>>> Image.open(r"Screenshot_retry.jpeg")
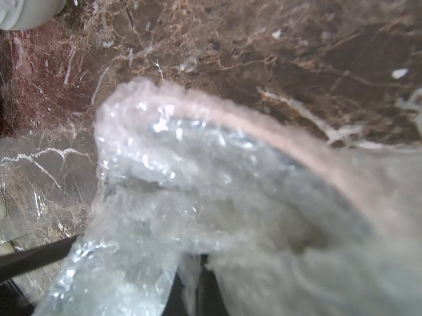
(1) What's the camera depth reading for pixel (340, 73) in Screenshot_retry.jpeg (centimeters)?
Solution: 9.0
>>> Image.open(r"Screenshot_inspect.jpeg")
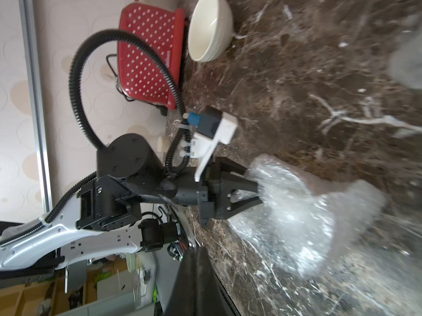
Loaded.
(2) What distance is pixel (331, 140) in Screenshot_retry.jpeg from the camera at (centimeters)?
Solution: 9.5
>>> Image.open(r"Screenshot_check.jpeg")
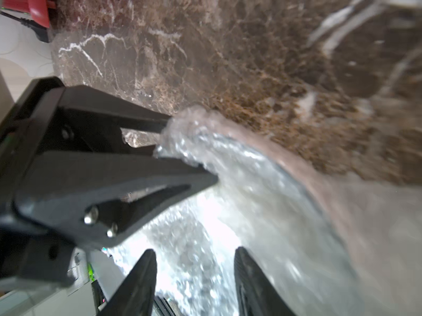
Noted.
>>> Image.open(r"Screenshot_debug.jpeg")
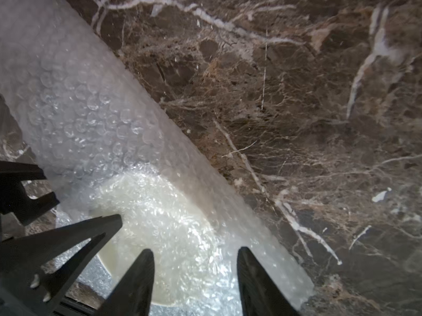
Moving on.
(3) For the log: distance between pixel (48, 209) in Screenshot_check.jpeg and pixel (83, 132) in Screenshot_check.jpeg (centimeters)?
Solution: 5.0
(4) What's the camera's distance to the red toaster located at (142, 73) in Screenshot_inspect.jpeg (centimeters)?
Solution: 51.9
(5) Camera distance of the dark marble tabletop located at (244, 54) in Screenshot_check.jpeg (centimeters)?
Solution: 12.0
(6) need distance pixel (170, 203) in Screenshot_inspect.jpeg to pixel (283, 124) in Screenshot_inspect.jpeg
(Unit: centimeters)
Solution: 20.8
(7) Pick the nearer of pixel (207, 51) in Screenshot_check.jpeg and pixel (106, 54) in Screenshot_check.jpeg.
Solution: pixel (207, 51) in Screenshot_check.jpeg
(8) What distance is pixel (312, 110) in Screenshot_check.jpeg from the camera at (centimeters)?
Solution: 10.4
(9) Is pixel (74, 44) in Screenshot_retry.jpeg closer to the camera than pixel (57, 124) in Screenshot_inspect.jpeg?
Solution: yes
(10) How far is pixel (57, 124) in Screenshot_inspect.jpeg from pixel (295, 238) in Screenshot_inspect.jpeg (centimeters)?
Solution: 74.7
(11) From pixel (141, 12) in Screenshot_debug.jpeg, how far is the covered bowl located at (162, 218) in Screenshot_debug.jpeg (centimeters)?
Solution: 17.5
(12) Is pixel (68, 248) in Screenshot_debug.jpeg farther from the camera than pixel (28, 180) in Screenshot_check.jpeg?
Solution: yes
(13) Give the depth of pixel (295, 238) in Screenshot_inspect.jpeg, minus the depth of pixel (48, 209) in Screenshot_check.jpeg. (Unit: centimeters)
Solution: 14.3
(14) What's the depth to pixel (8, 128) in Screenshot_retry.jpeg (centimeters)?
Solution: 27.3
